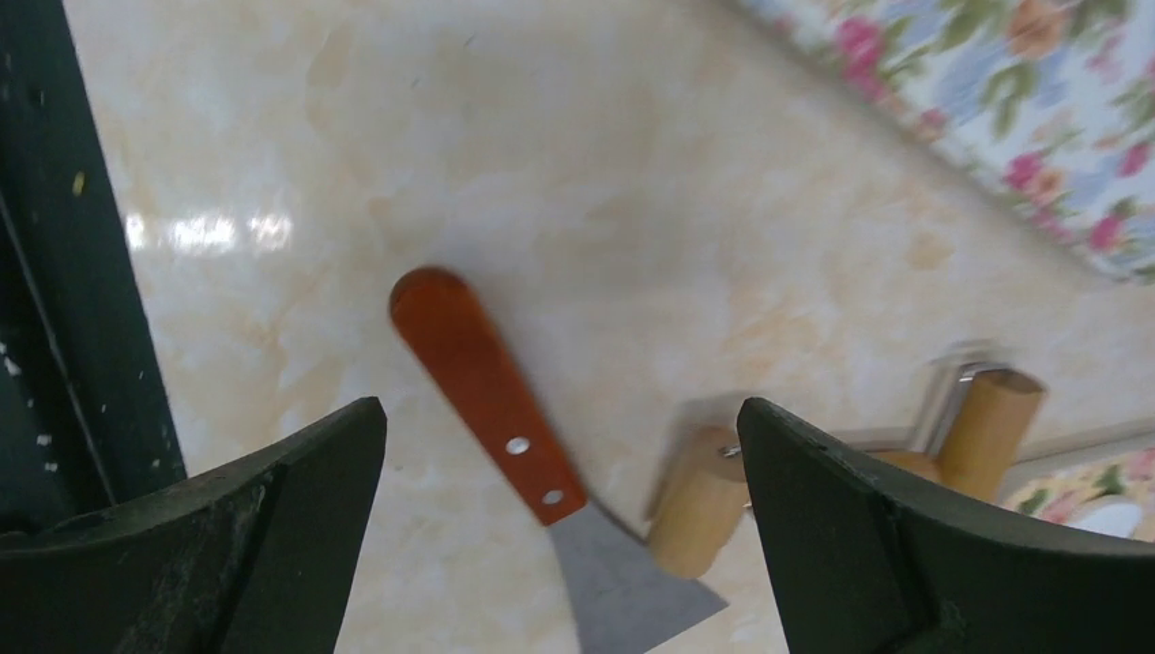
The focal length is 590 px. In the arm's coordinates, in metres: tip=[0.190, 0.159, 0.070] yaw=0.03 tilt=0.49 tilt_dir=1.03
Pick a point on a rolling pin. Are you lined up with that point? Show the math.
Rolling pin: at (703, 500)
Where the gripper would land: (514, 314)
Offset right in the picture ≈ 0.063 m
Offset up in the picture ≈ -0.071 m
Picture right, in the arm's axes = (cos(yaw), sin(yaw)) = (cos(0.03), sin(0.03)) = (1.000, 0.030)
Picture up, in the arm's axes = (-sin(yaw), cos(yaw)) = (-0.030, 1.000)
Move = offset right · picture right + offset up · picture up = 0.063 · (1.000, 0.030) + (-0.071) · (-0.030, 1.000) = (0.065, -0.069) m
Goal = tip + move = (0.190, 0.159) + (0.065, -0.069) = (0.255, 0.090) m
Distance to move = √(0.065² + (-0.069)²) = 0.095 m
Lined up (within 0.02 m)? 0.095 ≥ 0.02, so no
